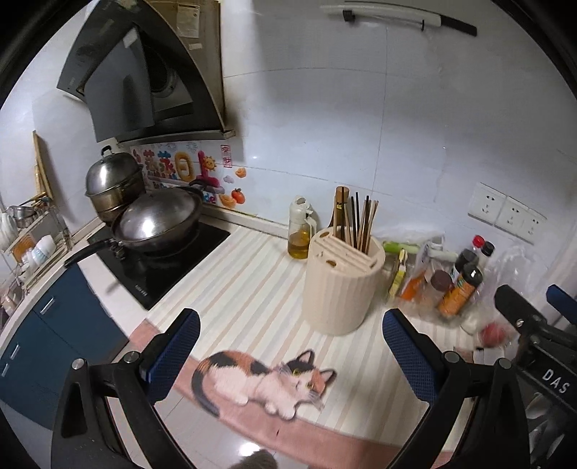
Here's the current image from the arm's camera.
Input: Give me the range from the camera to the cream ribbed round utensil holder at (339, 285). I need it in m. Leave out the unit.
Output: 0.370
Input: Which is the more distant of the spot at (430, 117) and the oil bottle at (298, 236)?
Output: oil bottle at (298, 236)
Input: What's the length of the vector from the cream ribbed round utensil holder at (339, 285) to the oil bottle at (298, 236) (m)? Leave out the unit.
Output: 0.284
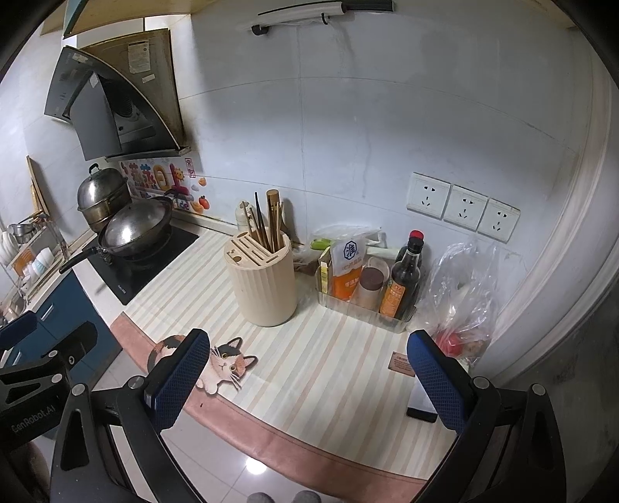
Input: Give me the range from the camera to the spot at (211, 327). I need it in m. Leave out the unit.
Output: 0.587
Input: Which is the more distant of the spot at (284, 427) and the spot at (349, 254)?
Output: spot at (349, 254)
Input: What's the length of the vector from the plastic bag at (464, 286) to the cream ribbed utensil holder at (263, 281) (m)? Leave out the unit.
Output: 0.437
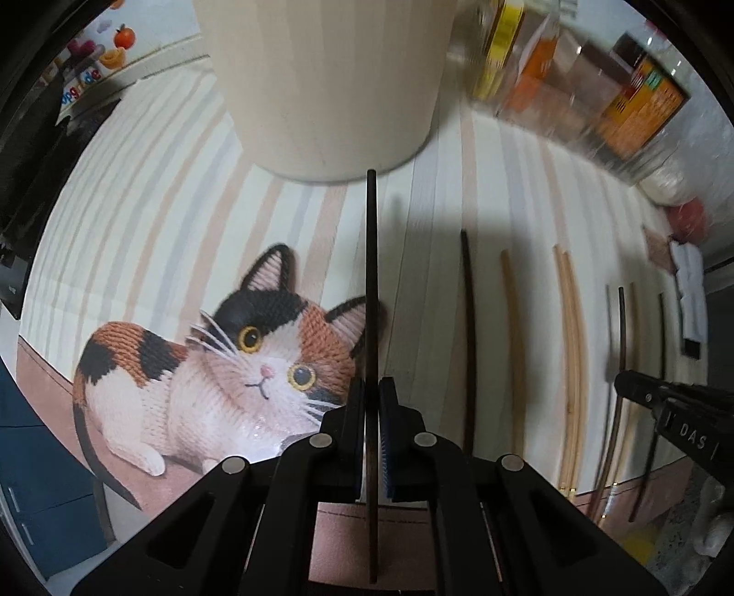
Input: Give me the range from the camera to the spot at (320, 439). I need it in m. Leave out the unit.
Output: 0.078
Input: Which is the more distant of the spot at (269, 222) and the dark chopstick at (372, 275)?
Output: spot at (269, 222)
Input: What's the length of the vector from the dark chopstick at (372, 275) to the cream cylindrical holder at (321, 78) (m)? Leave out the unit.
Output: 0.102
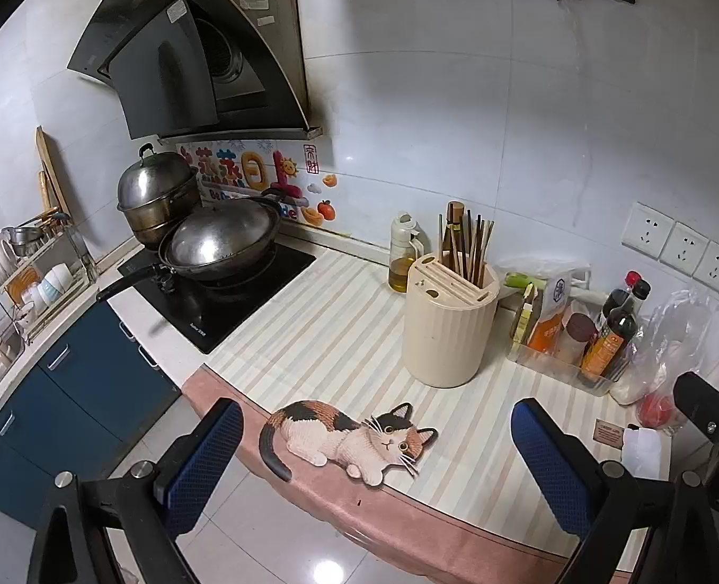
Input: Give me the range from the camera to the cream ribbed utensil holder at (450, 324). I need it in m. Leave out the unit.
Output: 0.460
Input: Which is the more distant of the black cooktop at (225, 298) and the cat-shaped mat at (352, 438)?
Output: black cooktop
Input: What's the length of the vector from the wok at (220, 245) to the cat-shaped mat at (352, 438) (m)? Leave out the unit.
Output: 0.532
